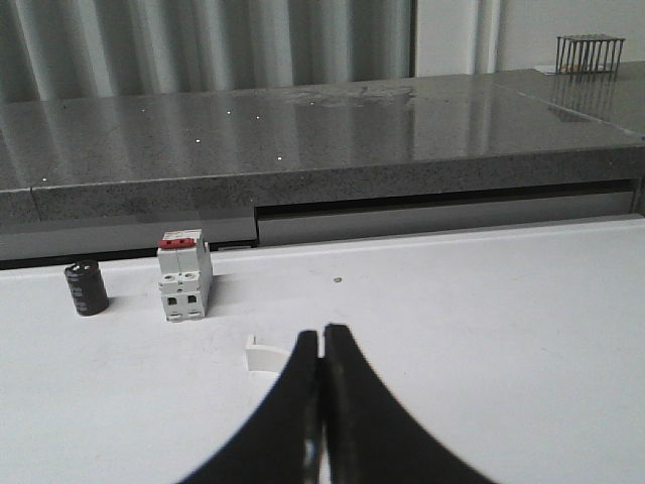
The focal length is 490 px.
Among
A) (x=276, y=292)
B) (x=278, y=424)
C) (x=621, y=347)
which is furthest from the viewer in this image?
(x=276, y=292)

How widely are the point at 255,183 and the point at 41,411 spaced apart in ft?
0.95

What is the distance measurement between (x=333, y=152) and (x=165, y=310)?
27.1cm

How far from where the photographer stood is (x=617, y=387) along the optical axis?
0.36 meters

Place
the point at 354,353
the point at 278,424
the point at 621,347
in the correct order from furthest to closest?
the point at 621,347 > the point at 354,353 > the point at 278,424

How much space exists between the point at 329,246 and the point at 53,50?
0.77 metres

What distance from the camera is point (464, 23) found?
1061 millimetres

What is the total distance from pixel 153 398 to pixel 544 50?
1.10 m

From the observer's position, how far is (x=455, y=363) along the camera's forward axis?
0.39m

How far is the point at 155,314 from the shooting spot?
47.9 centimetres

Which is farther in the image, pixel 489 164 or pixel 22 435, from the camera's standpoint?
pixel 489 164

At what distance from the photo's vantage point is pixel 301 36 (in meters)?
1.02

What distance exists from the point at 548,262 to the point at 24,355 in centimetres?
51.2

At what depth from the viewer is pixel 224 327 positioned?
1.494ft

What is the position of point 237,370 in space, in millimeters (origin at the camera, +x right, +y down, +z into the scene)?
(-66, 113, 401)

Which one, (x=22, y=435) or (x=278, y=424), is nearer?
(x=278, y=424)

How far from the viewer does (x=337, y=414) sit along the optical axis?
8.5 centimetres

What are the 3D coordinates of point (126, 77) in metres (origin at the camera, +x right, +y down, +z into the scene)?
(-0.394, -0.313, 1.023)

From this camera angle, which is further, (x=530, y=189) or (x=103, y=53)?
(x=103, y=53)

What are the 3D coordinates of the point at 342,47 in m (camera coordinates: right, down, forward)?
(0.047, -0.372, 1.016)

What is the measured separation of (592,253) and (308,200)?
312mm

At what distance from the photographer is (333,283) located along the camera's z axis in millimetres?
512

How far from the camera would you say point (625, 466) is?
0.995 feet
